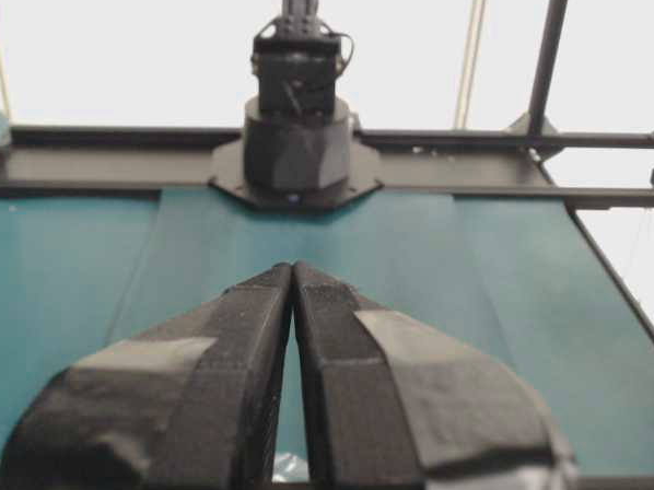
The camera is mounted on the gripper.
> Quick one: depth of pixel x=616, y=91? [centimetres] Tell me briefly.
Approximately 108.0 centimeters.
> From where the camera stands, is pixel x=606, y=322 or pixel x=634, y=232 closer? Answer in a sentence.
Pixel x=606, y=322 is nearer the lens.
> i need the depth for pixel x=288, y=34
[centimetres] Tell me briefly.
Looks like 65.2 centimeters.
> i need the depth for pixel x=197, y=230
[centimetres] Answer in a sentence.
I'd estimate 65.4 centimeters.
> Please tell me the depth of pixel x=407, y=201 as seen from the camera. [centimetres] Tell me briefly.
Somewhere near 71.7 centimeters.
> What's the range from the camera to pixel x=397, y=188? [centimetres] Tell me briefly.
Maybe 73.8 centimeters.
